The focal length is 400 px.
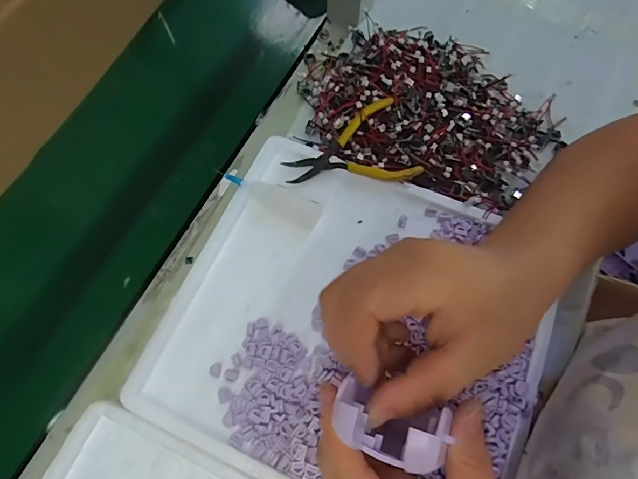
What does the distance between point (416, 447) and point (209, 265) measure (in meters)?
0.229

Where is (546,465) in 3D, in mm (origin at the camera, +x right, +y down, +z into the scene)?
(126, 125, 223)

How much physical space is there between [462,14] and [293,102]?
0.232 metres

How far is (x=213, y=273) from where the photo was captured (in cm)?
32.9

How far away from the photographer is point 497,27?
47.0cm

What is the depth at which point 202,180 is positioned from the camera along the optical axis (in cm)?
39.6

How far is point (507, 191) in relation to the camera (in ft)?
1.201

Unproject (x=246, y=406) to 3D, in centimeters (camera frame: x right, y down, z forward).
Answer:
(-5.3, 12.1, 29.3)

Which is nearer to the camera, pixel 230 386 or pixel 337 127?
pixel 230 386

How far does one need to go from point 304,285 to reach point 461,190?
0.157 m

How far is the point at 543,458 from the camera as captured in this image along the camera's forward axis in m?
0.228

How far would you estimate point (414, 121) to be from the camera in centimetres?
35.8

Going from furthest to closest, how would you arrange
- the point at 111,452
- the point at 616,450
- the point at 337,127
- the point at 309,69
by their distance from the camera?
the point at 309,69 > the point at 337,127 > the point at 111,452 > the point at 616,450

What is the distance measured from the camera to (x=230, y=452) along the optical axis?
11.02 inches

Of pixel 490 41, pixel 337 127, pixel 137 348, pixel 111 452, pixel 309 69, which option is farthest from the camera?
pixel 490 41

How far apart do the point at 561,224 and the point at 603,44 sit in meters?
0.324

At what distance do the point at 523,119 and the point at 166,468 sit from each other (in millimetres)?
425

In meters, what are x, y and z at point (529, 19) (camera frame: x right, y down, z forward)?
(0.243, -0.253, 0.464)

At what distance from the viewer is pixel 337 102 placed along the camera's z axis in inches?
15.44

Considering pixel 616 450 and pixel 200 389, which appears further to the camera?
pixel 200 389

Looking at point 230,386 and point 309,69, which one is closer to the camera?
point 230,386

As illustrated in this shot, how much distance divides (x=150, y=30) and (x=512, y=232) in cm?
49.1

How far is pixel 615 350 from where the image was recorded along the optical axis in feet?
0.735
